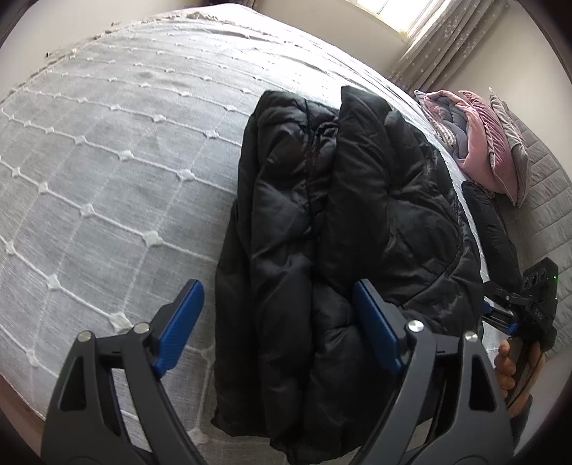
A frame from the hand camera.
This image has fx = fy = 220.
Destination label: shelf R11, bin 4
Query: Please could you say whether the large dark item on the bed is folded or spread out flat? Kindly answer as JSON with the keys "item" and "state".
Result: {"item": "dark garment", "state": "folded"}
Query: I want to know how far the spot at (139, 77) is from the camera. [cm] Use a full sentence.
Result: The camera sees the spot at (139, 77) at a depth of 22.6 cm.
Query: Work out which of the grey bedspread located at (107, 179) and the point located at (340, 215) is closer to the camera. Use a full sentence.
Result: When the grey bedspread located at (107, 179) and the point located at (340, 215) are compared by distance to the camera, the closer is the point located at (340, 215).
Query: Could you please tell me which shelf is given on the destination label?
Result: Shelf R11
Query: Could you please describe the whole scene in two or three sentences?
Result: A dark piece of clothing lies on a bed with a pale quilted cover, with pink and grey pillows in the background. The fingers of a gripper with blue pads reach in from the bottom of the view. At the right edge, a hand is holding another dark gripper-like device.
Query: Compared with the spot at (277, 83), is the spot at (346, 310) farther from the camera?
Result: no
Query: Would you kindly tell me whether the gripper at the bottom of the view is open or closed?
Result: It is open.
